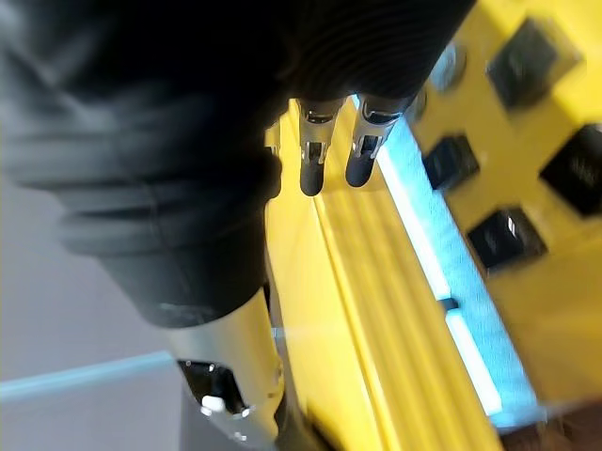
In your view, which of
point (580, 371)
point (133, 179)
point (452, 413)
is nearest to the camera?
point (133, 179)

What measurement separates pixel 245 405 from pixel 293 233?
0.131 m

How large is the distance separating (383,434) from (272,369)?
7.8cm

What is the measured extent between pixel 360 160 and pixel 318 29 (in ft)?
0.290

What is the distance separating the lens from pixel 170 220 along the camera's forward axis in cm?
6.2

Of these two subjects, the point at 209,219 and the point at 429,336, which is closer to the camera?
the point at 209,219

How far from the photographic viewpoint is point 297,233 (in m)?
0.194

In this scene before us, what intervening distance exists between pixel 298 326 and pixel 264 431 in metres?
0.126

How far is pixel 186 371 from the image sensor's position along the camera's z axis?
0.090 m

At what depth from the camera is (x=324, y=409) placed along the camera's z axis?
206 millimetres

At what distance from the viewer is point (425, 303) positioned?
14.3 cm

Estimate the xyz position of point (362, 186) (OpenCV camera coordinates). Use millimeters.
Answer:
(38, -29, 159)

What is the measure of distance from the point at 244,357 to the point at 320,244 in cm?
8.4

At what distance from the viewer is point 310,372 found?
221 millimetres

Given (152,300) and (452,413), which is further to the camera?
(452,413)

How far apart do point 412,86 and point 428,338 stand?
4.38 inches

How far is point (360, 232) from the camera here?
152 mm

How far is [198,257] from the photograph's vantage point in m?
0.070

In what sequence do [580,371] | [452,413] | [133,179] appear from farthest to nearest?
[580,371]
[452,413]
[133,179]

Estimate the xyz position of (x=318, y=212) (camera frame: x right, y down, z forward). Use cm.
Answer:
(1.4, -1.4, 15.9)

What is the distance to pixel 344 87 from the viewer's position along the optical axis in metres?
0.083

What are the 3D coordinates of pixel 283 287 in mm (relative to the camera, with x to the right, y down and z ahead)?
(-11, 53, 295)

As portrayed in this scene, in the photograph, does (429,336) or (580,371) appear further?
(580,371)
